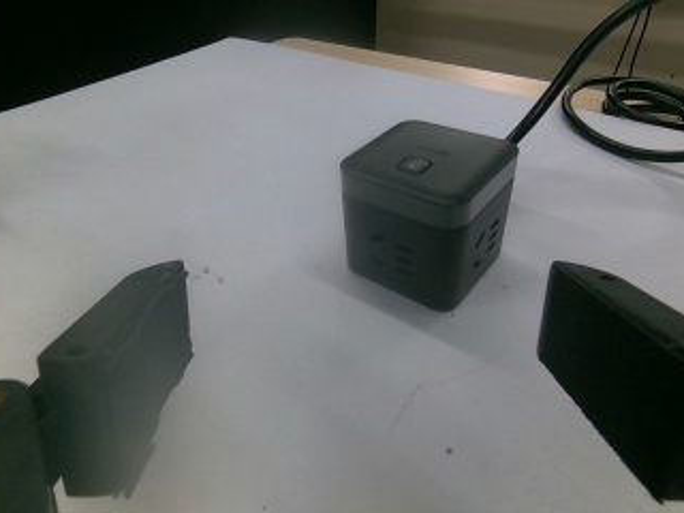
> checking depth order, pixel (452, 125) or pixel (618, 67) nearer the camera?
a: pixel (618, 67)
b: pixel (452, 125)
b
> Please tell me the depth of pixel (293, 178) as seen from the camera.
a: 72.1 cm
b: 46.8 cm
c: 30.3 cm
c
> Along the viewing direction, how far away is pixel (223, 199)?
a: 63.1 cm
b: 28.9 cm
b
